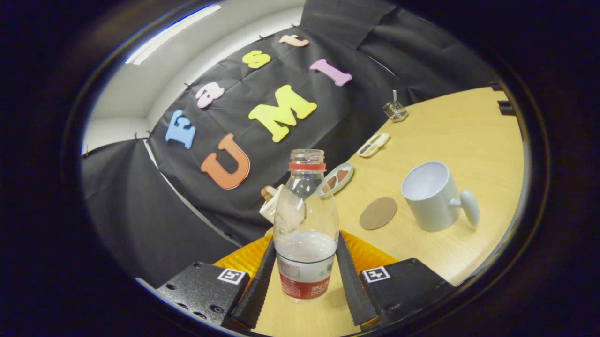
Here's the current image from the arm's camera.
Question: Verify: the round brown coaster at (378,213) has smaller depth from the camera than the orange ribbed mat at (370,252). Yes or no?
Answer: no

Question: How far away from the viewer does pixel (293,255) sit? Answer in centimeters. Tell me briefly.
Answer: Seen from the camera, pixel (293,255) lies at a depth of 9.8 cm.

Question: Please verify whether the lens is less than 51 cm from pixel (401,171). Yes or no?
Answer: yes

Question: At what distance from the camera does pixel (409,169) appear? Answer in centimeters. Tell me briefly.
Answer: Pixel (409,169) is at a depth of 35.1 cm.

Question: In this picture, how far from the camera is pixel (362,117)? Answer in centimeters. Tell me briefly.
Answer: Pixel (362,117) appears at a camera distance of 88.4 cm.

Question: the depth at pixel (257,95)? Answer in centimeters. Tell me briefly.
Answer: Looking through the camera, pixel (257,95) is about 82.3 cm away.

